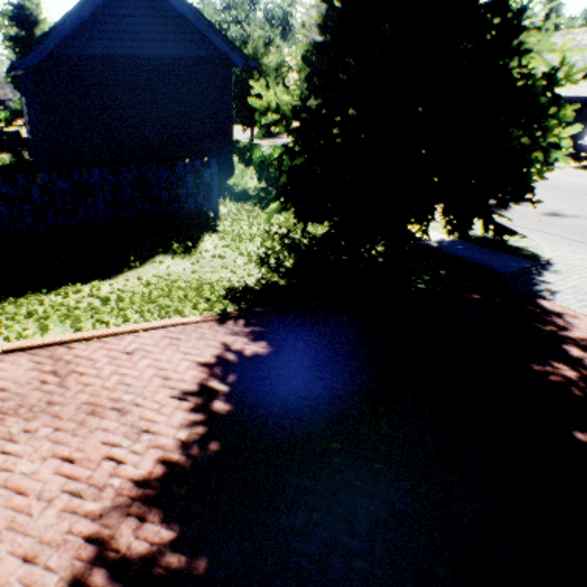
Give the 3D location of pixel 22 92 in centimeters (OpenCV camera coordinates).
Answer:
(-1014, -749, 1740)

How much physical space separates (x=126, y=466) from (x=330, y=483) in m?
1.90

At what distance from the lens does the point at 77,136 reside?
1222cm

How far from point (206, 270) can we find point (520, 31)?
23.7ft

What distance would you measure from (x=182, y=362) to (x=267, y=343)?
4.39ft

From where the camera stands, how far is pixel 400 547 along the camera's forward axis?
13.6 feet

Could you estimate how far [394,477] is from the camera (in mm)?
4939

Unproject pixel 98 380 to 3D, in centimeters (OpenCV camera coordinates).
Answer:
(-238, 104, 590)

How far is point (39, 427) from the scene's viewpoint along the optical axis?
499cm

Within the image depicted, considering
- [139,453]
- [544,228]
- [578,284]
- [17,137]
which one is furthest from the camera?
[17,137]

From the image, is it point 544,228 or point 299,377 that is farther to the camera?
point 544,228

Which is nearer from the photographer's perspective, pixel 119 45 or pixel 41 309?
pixel 41 309

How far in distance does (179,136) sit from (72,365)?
360 inches

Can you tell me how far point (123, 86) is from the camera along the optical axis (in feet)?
40.6

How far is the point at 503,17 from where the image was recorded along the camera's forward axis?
8.15 m

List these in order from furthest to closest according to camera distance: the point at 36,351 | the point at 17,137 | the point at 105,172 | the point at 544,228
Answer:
the point at 17,137 → the point at 544,228 → the point at 105,172 → the point at 36,351

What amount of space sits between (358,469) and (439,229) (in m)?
11.5

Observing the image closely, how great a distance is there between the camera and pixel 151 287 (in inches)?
354

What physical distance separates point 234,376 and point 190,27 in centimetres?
1052

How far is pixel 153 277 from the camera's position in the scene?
9527mm

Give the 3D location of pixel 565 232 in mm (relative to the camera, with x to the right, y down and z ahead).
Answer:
(7917, -1837, 15305)

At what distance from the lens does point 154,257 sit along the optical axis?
10020 millimetres

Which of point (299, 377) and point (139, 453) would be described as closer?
point (139, 453)
